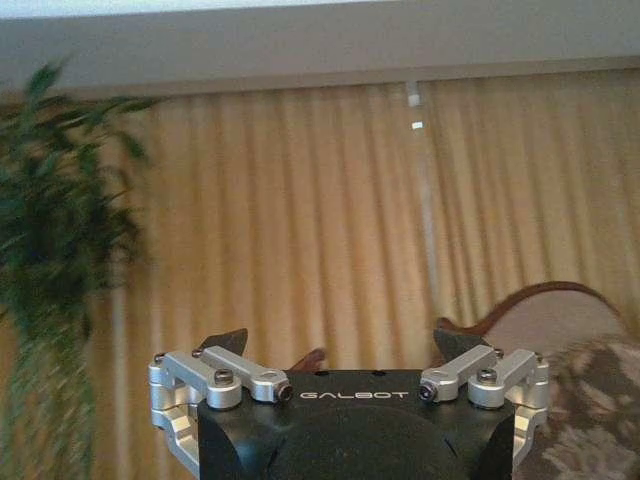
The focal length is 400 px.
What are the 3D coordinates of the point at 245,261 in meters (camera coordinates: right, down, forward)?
(-0.421, 0.091, 2.179)

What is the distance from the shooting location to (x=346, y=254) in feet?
7.24

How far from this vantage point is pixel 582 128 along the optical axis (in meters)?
2.41

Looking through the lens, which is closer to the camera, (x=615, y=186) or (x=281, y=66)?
(x=281, y=66)

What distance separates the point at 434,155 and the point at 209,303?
1541 millimetres

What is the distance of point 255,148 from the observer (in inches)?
89.10

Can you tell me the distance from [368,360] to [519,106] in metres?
1.79

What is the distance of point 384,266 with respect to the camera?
7.246 ft

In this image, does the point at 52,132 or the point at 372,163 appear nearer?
the point at 52,132

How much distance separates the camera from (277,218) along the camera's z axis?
7.263 feet

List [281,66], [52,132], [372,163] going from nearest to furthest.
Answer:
[52,132]
[281,66]
[372,163]

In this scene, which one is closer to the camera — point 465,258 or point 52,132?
point 52,132

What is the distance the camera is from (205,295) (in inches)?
84.47

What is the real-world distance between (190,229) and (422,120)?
4.895 feet

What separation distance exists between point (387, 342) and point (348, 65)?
4.908 ft

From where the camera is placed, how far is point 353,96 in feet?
7.67

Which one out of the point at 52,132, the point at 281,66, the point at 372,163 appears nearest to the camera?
the point at 52,132

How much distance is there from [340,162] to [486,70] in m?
1.03

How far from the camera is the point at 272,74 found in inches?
81.04

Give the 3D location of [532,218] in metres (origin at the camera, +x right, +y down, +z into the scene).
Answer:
(1.251, -0.158, 2.324)

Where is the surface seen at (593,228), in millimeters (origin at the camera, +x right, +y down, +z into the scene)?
(1623, -99, 2333)

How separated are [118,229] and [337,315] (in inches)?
46.22

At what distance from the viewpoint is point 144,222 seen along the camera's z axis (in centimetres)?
215.6
